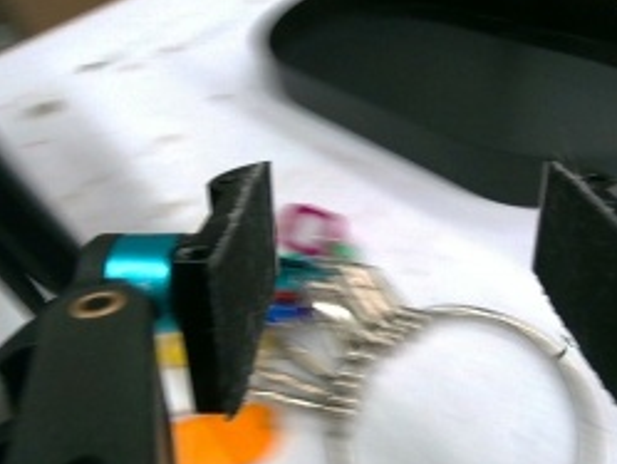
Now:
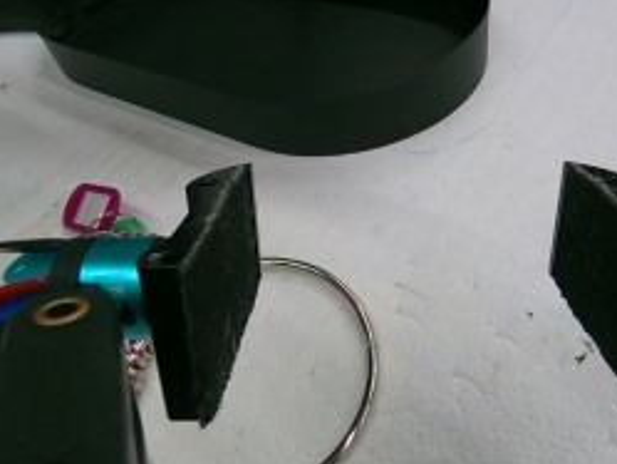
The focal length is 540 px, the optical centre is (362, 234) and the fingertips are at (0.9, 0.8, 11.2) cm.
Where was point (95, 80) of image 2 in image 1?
[307, 99]
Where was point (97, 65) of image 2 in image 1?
[308, 85]
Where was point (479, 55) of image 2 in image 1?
out of view
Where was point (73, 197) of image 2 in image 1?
[287, 215]
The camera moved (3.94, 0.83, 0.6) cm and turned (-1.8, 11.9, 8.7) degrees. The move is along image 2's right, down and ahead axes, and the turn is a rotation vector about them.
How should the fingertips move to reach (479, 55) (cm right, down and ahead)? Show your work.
Match in image 1: out of view, so can't triangulate
Estimated depth: about 25.0 cm
Right of the camera = (x - centre x) * depth / focal length = (479 - 362) * 25.0 / 540 = 5.4 cm
Down from the camera = (y - centre y) * depth / focal length = (55 - 234) * 25.0 / 540 = -8.3 cm
From the fingertips = (right, down, depth) - fingertips = (5.4, -8.3, 25.0) - (0.9, 0.8, 11.2) = (4.5, -9.1, 13.8) cm
Between the fingers? no
